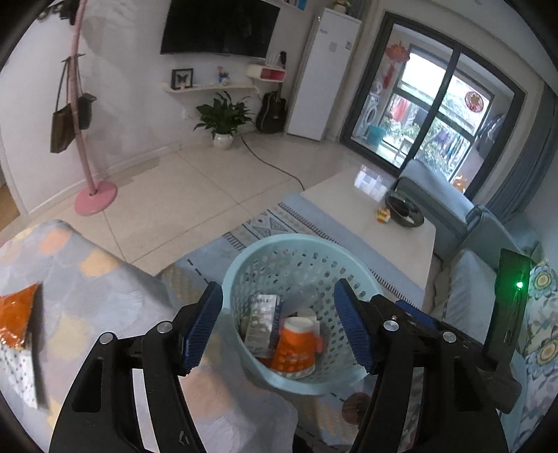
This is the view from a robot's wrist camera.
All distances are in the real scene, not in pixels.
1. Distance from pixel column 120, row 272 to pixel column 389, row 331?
22 centimetres.
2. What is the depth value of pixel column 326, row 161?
221 centimetres.
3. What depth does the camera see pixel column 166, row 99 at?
128 centimetres.
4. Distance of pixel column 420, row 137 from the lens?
203 centimetres.
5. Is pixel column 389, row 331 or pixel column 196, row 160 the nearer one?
Pixel column 389, row 331.
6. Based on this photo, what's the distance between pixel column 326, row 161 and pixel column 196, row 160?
134 centimetres.
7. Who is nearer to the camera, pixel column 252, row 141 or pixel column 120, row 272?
Pixel column 120, row 272.
